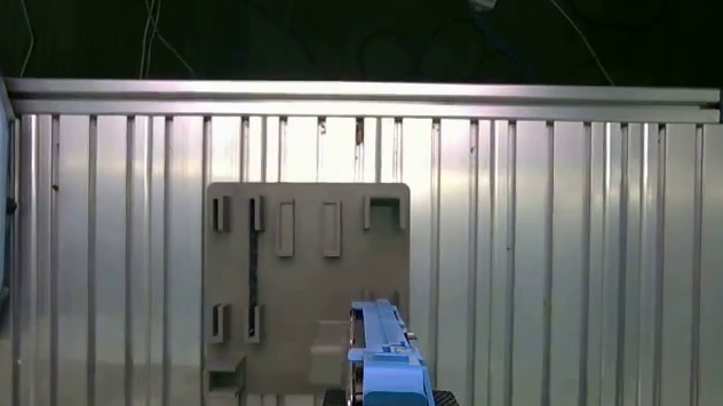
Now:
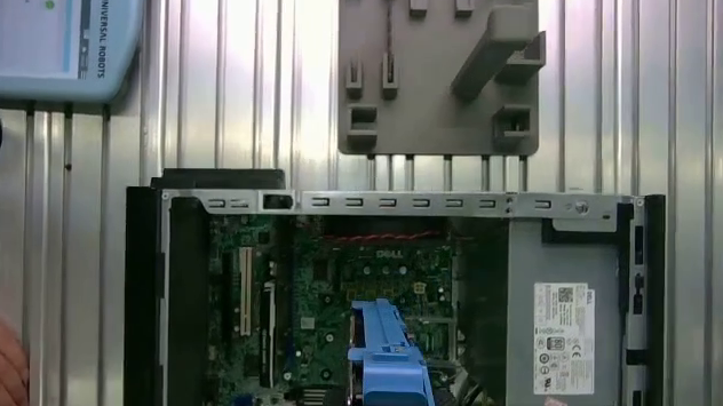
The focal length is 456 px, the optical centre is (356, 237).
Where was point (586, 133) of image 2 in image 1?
[458, 369]
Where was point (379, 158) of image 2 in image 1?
[249, 395]
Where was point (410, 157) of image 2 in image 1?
[279, 395]
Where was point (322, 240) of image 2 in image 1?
out of view
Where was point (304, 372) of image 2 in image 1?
out of view
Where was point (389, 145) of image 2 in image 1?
[257, 386]
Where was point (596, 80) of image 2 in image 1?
[470, 316]
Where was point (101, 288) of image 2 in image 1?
out of view
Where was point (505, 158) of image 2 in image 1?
hidden
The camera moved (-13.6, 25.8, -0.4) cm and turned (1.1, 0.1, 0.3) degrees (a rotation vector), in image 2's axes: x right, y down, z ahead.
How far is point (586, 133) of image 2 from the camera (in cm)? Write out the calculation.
In image 1: (458, 369)
Lens distortion: small
Without the rotation = (458, 369) rotated by (-1.1, -0.1, -0.3) degrees = (458, 378)
Parallax in y = 378 - 133 = 245 px
Pixels from centre = 378 - 237 = 141 px
Depth = (focal length · move down - pixels from centre · move ahead) / parallax = (456 · 25.8 - 141 · (-0.4)) / 245 = (11764.8 - (-56.4)) / 245 = 11821.2 / 245 = 48.2 cm
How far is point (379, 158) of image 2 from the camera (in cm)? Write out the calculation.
In image 1: (249, 395)
Lens distortion: small
Without the rotation = (249, 395) rotated by (-1.1, -0.1, -0.3) degrees = (248, 406)
Parallax in y = 406 - 158 = 248 px
Pixels from centre = 406 - 237 = 169 px
Depth = (focal length · move down - pixels from centre · move ahead) / parallax = (456 · 25.8 - 169 · (-0.4)) / 248 = (11764.8 - (-67.6)) / 248 = 11832.4 / 248 = 47.7 cm
